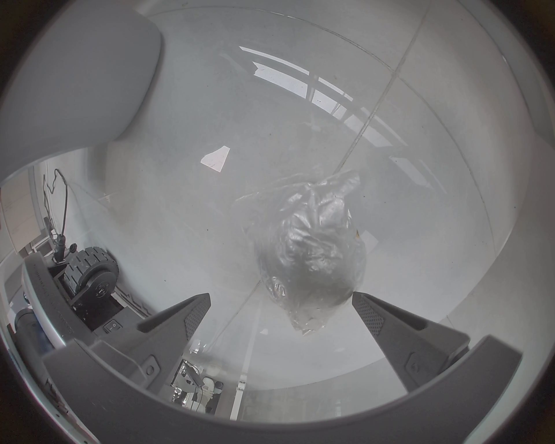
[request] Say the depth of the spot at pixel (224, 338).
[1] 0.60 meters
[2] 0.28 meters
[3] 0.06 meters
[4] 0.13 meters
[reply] 2
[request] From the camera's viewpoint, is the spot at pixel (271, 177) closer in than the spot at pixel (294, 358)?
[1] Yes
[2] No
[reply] 1
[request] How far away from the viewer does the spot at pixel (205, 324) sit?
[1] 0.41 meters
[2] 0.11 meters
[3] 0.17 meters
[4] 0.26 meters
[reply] 4
